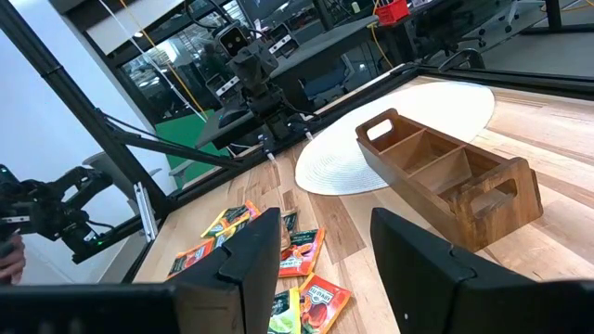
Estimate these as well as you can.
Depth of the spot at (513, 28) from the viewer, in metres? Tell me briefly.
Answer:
The range from the camera to the spot at (513, 28) is 3.471 metres.
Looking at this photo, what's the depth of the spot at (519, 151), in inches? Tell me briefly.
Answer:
The spot at (519, 151) sits 13.6 inches from the camera.
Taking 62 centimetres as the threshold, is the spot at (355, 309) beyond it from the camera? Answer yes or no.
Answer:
no
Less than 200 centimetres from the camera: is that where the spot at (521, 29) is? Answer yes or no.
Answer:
no
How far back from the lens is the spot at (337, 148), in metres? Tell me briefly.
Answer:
Seen from the camera, the spot at (337, 148) lies at a depth of 0.597 metres.
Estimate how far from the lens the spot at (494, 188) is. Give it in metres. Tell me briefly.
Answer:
The distance between the lens and the spot at (494, 188) is 0.248 metres.
